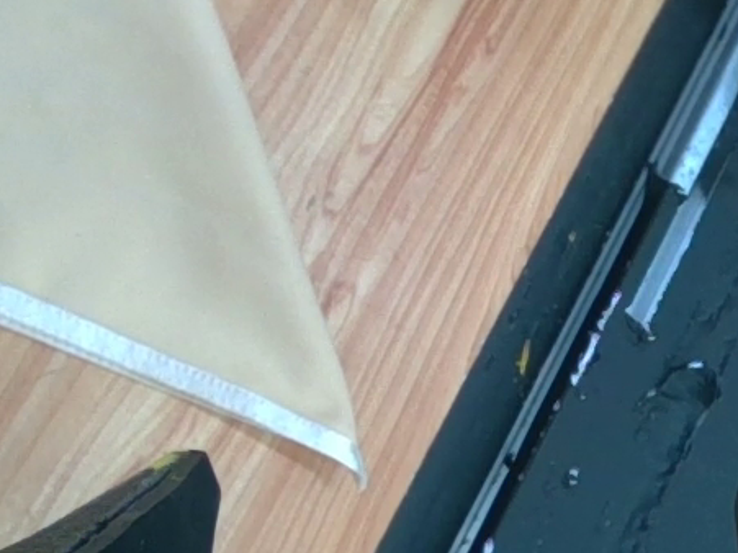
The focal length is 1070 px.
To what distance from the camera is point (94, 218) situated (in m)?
0.319

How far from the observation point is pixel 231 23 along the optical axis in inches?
13.24

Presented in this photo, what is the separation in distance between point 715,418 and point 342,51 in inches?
8.17

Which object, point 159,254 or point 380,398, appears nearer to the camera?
point 159,254

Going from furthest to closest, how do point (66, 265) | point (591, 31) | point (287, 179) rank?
point (591, 31) → point (287, 179) → point (66, 265)

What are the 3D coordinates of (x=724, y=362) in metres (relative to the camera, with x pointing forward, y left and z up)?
(0.419, -0.145, -0.035)

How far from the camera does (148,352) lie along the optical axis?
0.327 m

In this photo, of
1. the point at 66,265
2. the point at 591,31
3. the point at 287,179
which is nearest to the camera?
the point at 66,265

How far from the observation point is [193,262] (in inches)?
13.08

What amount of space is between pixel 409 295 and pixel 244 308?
0.058 metres

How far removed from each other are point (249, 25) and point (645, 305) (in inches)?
7.13

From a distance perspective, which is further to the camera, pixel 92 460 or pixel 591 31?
pixel 591 31

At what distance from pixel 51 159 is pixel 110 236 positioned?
1.05 inches

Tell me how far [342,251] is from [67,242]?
86 mm

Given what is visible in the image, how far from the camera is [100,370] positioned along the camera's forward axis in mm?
321

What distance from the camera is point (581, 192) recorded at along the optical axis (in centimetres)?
40.0

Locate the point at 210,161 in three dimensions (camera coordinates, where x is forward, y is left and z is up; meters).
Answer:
(0.334, 0.047, 0.035)

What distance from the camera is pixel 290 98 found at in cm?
34.5

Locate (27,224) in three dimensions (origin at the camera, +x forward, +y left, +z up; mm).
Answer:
(312, 95, 14)

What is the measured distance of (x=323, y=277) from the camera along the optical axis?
1.150ft

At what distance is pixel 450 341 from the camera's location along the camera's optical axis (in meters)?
0.371

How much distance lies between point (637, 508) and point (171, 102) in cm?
22.8

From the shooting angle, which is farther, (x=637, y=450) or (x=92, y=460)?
(x=637, y=450)
